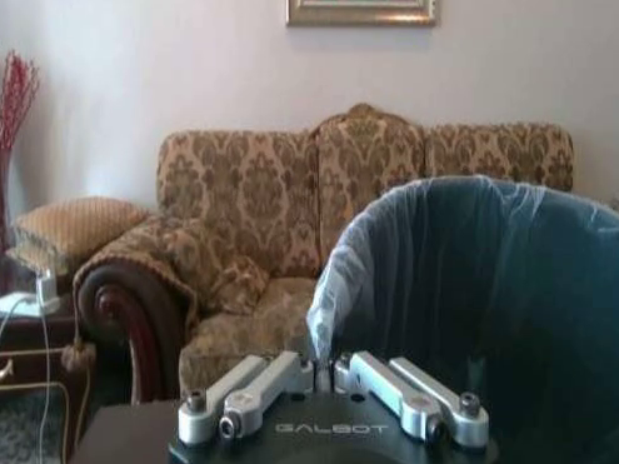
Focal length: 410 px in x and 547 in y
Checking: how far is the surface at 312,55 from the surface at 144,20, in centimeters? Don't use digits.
eighty-eight centimetres
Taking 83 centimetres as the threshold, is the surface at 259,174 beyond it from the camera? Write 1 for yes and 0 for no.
1
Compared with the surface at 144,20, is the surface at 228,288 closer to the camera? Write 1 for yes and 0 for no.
1
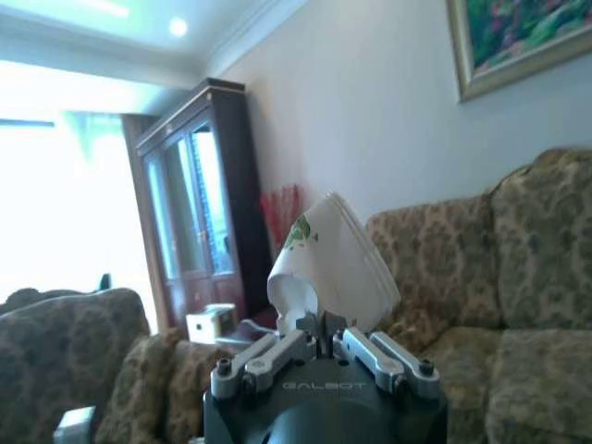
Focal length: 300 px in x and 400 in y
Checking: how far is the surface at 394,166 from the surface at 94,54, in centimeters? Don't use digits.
two hundred seventy-six centimetres
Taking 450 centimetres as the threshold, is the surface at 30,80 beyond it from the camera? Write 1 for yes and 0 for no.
0
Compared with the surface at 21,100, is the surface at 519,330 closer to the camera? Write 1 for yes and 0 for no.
1
